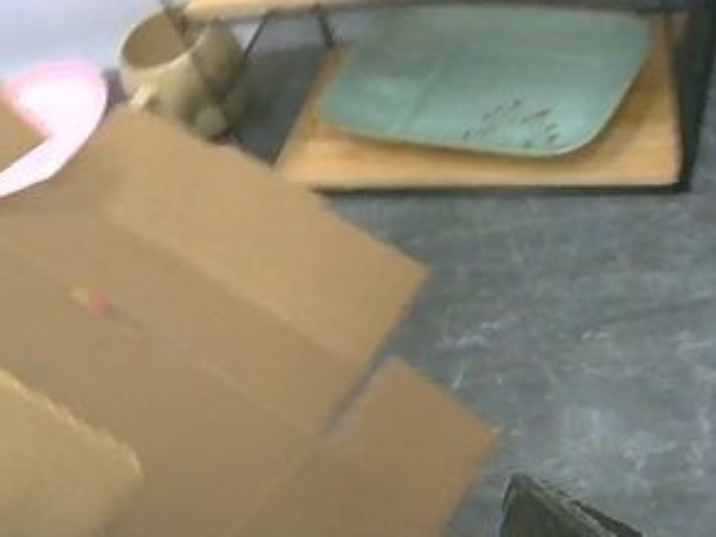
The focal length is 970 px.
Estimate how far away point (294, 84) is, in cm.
79.9
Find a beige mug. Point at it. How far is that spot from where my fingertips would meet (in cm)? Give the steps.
Where the fingertips would meet: at (229, 497), depth ≈ 14.9 cm
Beige mug: at (183, 77), depth ≈ 73.6 cm
Ahead = object depth - fingertip depth = 73.6 - 14.9 = 58.7 cm
Right of the fingertips ≈ -4.3 cm
Down from the fingertips ≈ -23.8 cm
Straight-line distance = √(ahead² + right² + down²) = √(58.7² + (-4.3)² + (-23.8)²) = 63.5 cm
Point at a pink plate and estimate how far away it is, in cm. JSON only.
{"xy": [62, 94], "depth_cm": 91.5}
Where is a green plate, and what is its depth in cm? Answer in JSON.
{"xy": [461, 77], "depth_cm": 67.7}
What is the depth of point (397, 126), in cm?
67.3
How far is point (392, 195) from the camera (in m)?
0.679
